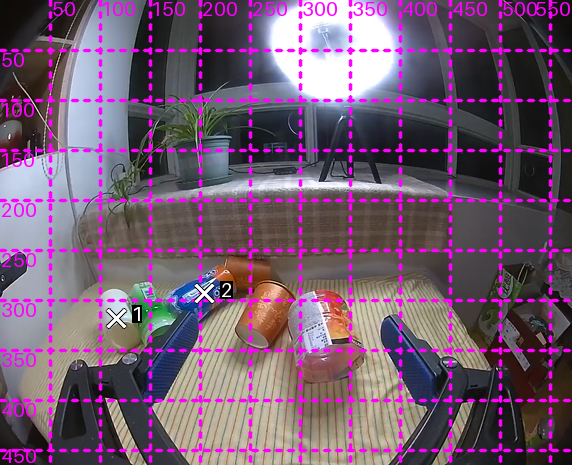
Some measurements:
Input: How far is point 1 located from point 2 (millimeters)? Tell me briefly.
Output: From point 1 to point 2 it is 156 mm.
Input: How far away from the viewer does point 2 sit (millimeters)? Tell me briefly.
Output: In camera coordinates, point 2 has a depth of 334 mm.
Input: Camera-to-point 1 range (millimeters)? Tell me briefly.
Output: In this image, the depth of point 1 is roughly 247 mm.
